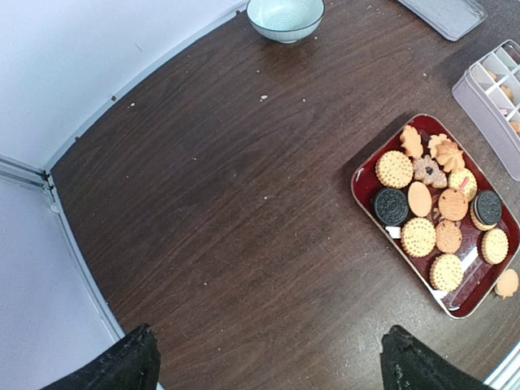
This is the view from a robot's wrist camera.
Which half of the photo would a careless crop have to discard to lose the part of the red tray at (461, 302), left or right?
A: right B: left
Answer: A: right
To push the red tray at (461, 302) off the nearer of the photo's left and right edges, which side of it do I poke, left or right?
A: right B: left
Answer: B: left
